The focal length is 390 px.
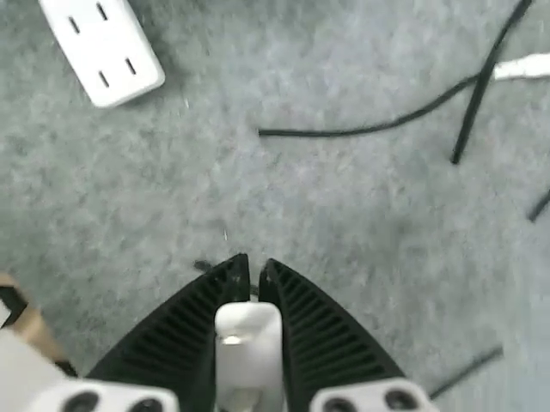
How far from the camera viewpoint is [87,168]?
186 mm

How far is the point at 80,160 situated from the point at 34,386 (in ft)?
0.358

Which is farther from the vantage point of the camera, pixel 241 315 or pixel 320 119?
pixel 320 119

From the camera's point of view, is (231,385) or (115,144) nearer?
(231,385)

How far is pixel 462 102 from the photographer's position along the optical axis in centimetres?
20.7

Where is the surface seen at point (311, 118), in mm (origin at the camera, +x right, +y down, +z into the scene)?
(15, -45, 196)

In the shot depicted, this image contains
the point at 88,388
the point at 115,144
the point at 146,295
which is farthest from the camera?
the point at 146,295

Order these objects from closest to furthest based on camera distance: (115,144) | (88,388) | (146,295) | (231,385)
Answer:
(88,388), (231,385), (115,144), (146,295)

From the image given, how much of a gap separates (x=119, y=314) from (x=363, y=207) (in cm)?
14.7

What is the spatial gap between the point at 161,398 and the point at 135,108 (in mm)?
144

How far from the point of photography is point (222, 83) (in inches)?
7.27

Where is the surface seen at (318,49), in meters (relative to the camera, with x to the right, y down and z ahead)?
(0.017, -0.076, 0.187)

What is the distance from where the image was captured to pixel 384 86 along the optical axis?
0.648 ft

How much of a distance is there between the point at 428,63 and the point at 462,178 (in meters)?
0.068

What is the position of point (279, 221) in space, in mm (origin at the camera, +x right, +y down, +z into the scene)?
(-2, 8, 211)

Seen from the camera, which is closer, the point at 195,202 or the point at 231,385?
the point at 231,385

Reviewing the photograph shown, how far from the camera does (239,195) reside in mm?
203

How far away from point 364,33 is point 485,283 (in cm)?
17.2

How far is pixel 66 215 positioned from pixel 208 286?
0.384ft

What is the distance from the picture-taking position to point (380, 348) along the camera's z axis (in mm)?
91

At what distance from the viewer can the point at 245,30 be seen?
179 millimetres

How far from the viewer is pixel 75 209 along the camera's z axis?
0.191 meters

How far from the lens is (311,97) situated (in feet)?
0.634
